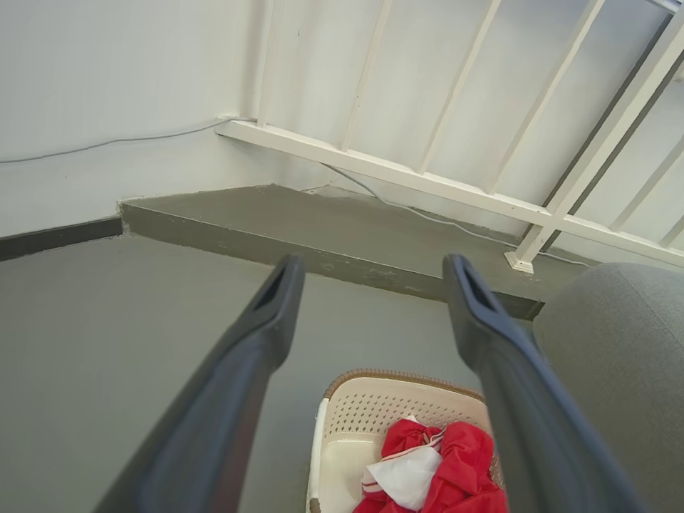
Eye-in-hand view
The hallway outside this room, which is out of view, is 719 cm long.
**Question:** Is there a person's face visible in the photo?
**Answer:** No, there isn't.

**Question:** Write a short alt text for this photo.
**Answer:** A gripper reaches over a grey floor towards a basket holding red and white fabric, with a white railing behind.

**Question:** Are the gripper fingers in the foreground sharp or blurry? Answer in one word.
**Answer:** Blurry

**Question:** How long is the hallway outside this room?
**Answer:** The hallway is 719 cm long.

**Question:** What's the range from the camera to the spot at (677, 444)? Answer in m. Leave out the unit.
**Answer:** 0.405

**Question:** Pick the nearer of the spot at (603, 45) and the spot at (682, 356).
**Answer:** spot at (682, 356)

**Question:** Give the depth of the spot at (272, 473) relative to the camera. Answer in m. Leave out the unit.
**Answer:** 0.502

